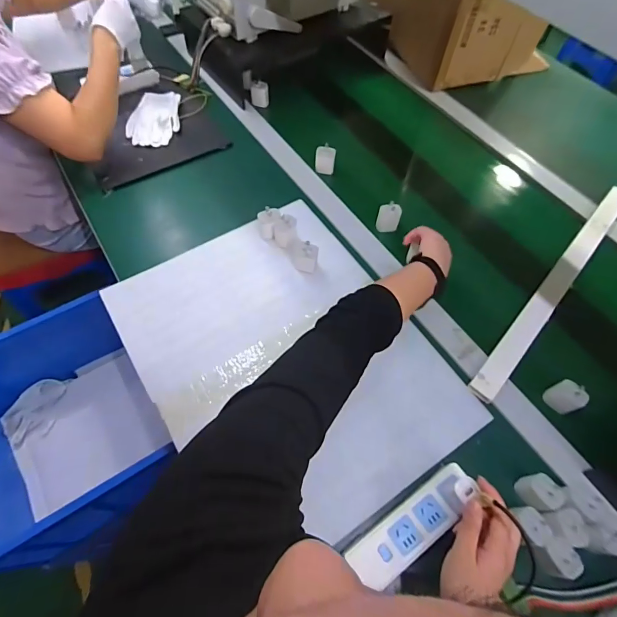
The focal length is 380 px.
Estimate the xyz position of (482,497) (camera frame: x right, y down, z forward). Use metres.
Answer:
(0.192, 0.208, 0.420)

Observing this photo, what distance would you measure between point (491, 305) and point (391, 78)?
63.7 centimetres

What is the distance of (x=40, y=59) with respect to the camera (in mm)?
1067

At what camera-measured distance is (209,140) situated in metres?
0.854

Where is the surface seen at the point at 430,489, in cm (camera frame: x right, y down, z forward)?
(15.9, 23.4, 49.4)

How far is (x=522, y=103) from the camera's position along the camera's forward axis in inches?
75.97

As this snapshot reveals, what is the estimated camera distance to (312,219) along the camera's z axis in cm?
76.1

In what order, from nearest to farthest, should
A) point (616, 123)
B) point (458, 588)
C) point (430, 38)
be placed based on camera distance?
1. point (458, 588)
2. point (430, 38)
3. point (616, 123)

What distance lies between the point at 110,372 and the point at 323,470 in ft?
2.229

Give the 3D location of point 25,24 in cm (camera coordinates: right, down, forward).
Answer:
(-76.8, -76.9, 103.4)

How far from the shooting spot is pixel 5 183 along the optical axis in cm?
81.8

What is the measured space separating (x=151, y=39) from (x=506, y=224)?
102.8 cm

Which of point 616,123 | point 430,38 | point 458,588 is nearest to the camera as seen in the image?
point 458,588

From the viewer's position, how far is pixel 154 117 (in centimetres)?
84.8

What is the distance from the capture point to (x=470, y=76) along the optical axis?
3.168 feet

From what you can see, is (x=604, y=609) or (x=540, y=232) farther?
(x=540, y=232)

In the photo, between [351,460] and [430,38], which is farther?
[430,38]

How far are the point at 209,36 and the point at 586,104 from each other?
172.9cm

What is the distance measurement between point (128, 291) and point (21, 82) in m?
0.403

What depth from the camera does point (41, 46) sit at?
1059mm

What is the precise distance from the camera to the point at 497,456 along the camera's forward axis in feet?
1.790

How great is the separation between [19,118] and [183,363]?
523 millimetres

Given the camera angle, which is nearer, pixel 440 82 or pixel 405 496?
pixel 405 496
